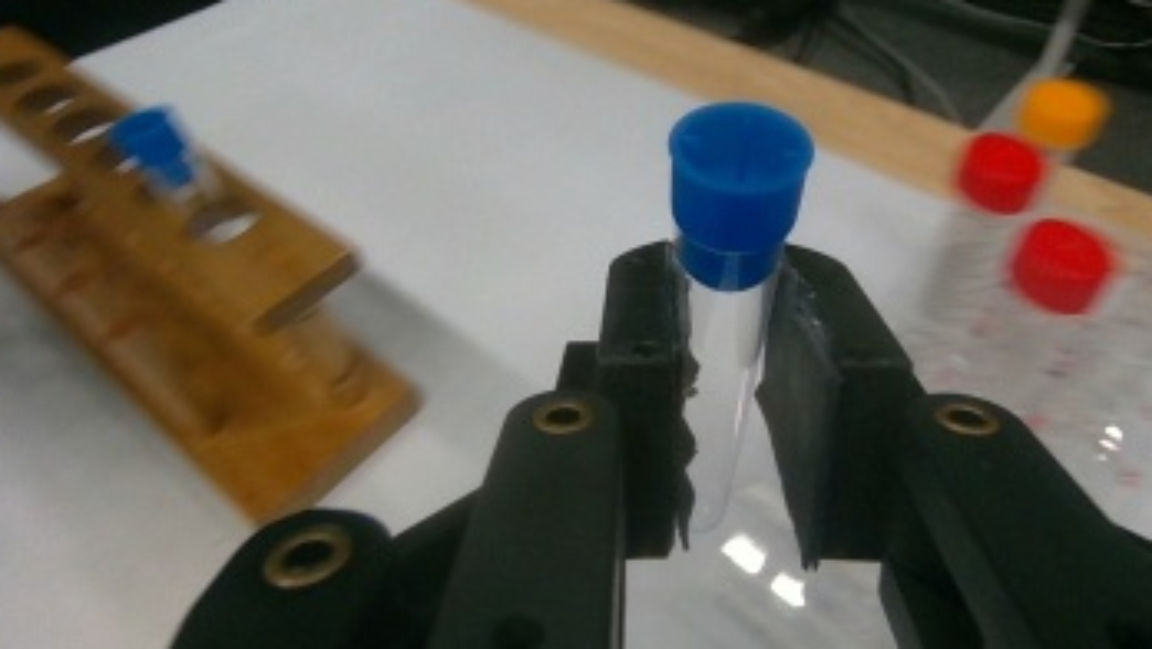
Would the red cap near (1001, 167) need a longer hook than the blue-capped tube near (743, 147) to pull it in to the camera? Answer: yes
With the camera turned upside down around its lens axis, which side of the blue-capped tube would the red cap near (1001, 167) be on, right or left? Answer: left
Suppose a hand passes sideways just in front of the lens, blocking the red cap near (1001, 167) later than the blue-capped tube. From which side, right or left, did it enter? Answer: left
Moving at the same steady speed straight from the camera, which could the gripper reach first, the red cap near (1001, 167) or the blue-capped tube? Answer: the blue-capped tube
